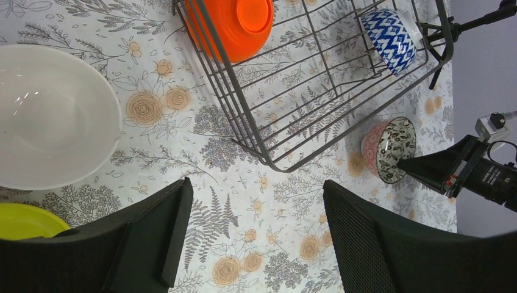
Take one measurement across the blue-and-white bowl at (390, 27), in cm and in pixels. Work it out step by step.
True size ≈ 6.8 cm
Opposite edges: (376, 47), (415, 24)
Size in the image = √((415 − 376)² + (47 − 24)²) = 45 px
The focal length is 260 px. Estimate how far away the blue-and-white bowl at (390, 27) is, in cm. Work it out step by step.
Distance = focal length × true size ÷ size in the image = 260 × 6.8 ÷ 45 = 39.3 cm
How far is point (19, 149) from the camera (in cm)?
24.7
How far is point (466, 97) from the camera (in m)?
0.689
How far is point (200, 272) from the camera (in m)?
0.340
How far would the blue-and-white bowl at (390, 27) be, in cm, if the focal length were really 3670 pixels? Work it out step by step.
Distance = focal length × true size ÷ size in the image = 3670 × 6.8 ÷ 45 = 554.6 cm
